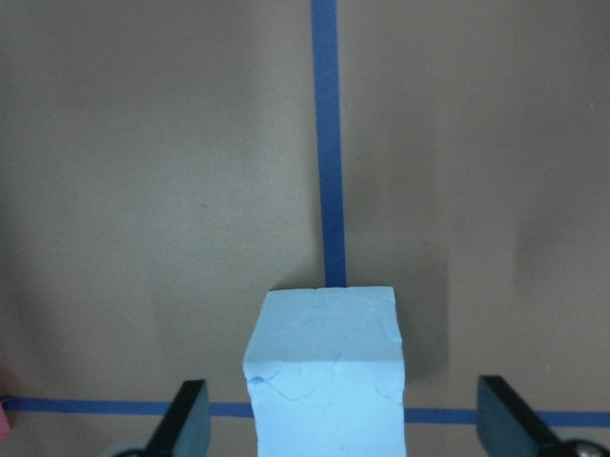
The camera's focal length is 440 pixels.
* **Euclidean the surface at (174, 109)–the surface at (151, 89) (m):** 0.013
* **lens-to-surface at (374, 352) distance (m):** 0.159
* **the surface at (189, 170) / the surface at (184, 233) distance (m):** 0.031
